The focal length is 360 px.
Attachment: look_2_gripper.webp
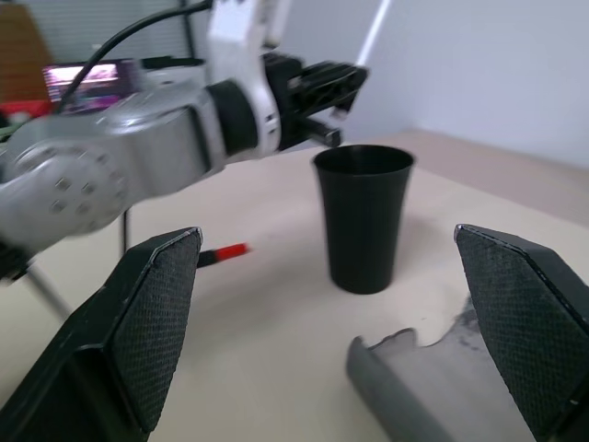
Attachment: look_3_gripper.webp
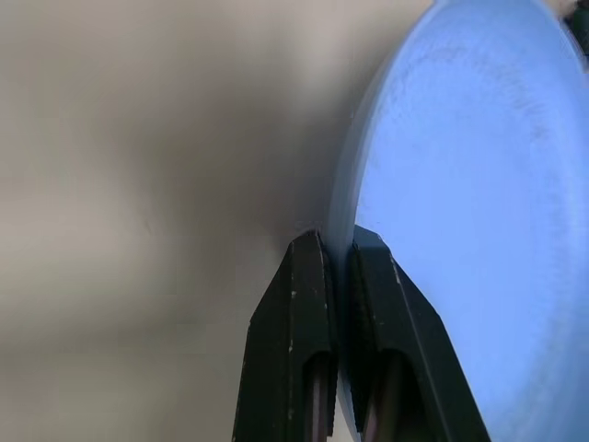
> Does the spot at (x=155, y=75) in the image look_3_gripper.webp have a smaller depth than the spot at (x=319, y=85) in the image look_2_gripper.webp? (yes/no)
Yes
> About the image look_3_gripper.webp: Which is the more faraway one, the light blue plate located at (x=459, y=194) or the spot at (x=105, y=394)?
The light blue plate located at (x=459, y=194)
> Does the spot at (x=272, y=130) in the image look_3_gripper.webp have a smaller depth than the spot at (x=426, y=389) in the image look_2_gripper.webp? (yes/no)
Yes
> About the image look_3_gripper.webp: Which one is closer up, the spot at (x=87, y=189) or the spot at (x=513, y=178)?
The spot at (x=87, y=189)
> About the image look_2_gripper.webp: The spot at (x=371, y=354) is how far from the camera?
8.3 in
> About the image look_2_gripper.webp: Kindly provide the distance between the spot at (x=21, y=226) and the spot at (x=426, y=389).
9.6 in
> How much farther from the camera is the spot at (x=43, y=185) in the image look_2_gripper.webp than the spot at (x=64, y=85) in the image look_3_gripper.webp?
3.1 in
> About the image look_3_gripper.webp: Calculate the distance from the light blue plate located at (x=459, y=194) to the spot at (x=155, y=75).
4.6 in
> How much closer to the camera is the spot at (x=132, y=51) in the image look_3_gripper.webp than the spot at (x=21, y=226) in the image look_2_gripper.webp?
2.9 in
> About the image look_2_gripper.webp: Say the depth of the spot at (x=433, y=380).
9.1 in
